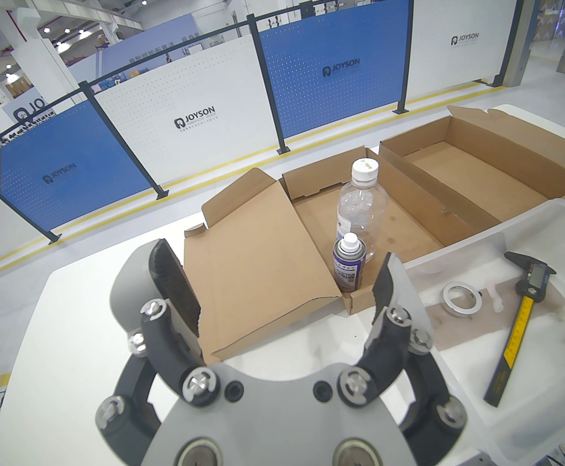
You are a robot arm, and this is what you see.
- the spray can @ (348, 262) / the point at (117, 160) distance (metres): 2.63
- the spray can @ (348, 262) compared to the point at (256, 248), nearer: spray can @ (348, 262)
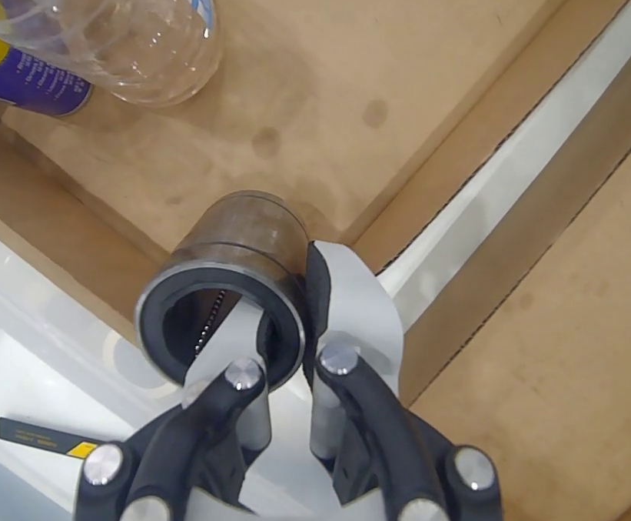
- the point at (184, 173) / the point at (363, 210) distance (metres): 0.10
- the cardboard box @ (416, 80) compared to the metal sleeve @ (234, 249), nearer: metal sleeve
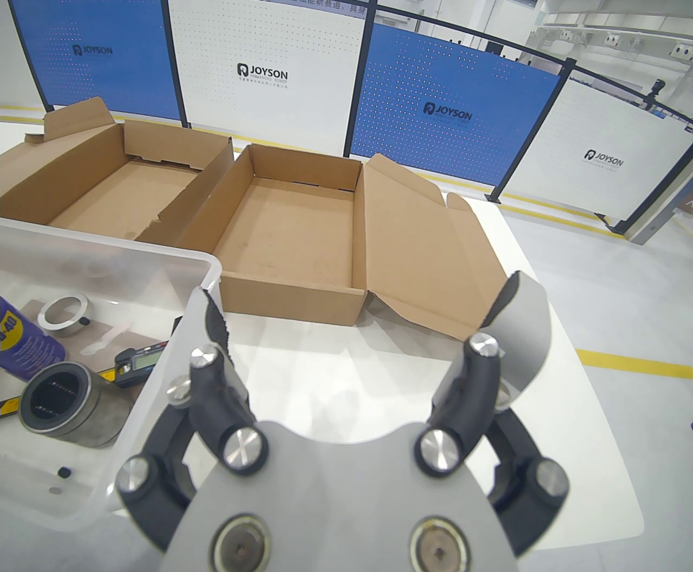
- the point at (313, 272) / the point at (610, 372) distance (metres): 1.80
- the point at (561, 257) compared to the point at (610, 372), nearer: point at (610, 372)
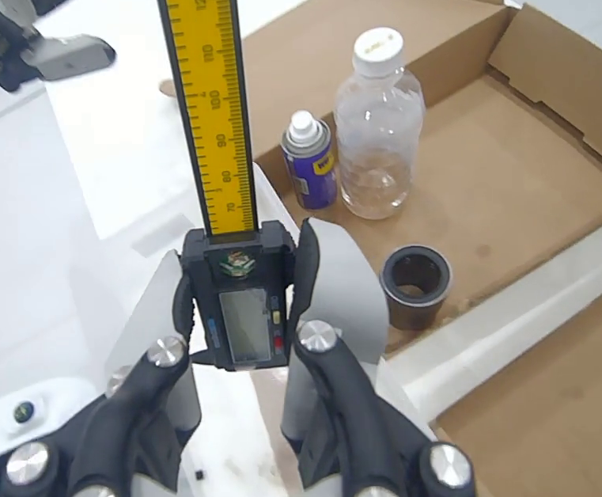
- the point at (419, 88) / the digital caliper @ (206, 58) distance (metres): 0.23
- the digital caliper @ (206, 58) compared to the point at (221, 200), nearer: digital caliper @ (206, 58)
